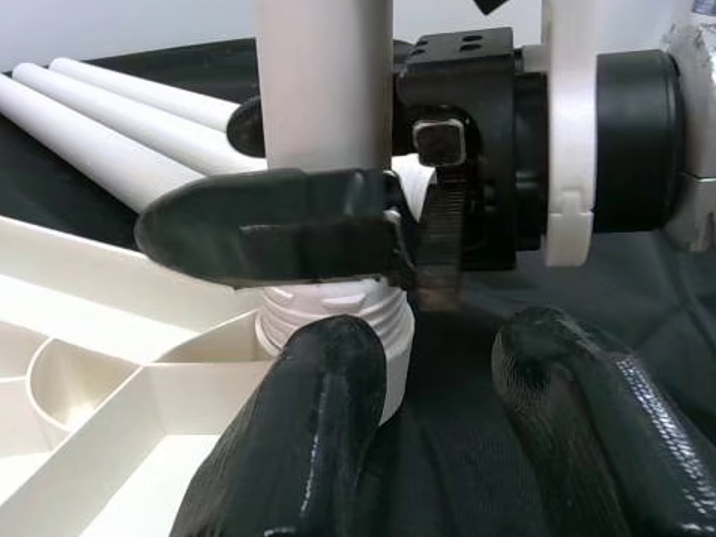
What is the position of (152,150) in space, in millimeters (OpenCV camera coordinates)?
(-113, -65, 345)

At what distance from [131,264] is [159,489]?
94 mm

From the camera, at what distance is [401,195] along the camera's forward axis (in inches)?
5.74

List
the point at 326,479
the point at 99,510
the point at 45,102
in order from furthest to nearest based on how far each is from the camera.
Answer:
the point at 45,102, the point at 99,510, the point at 326,479

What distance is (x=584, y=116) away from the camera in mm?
133

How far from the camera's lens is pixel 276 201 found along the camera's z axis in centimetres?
14.5

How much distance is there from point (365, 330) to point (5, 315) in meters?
0.203

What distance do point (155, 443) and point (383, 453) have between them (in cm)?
7.6

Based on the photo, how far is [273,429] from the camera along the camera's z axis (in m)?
0.066

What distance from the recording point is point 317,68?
0.150 meters

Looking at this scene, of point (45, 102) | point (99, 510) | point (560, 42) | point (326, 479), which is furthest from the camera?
point (45, 102)

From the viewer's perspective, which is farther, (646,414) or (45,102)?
(45,102)

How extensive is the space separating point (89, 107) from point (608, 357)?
40.6cm

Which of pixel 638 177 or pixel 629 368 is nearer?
pixel 629 368

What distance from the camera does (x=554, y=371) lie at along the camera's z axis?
0.248 ft

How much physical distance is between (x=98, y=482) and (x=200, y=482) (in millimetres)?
134

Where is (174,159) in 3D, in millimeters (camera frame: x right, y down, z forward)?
(-97, -58, 333)

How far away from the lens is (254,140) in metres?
0.197

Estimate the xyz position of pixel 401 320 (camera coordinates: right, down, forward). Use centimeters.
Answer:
(1.4, 1.6, 19.1)

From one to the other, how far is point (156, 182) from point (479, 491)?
0.708ft

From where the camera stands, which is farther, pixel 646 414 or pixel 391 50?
pixel 391 50

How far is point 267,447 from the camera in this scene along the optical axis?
63 mm

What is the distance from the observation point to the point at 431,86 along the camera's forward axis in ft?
0.488
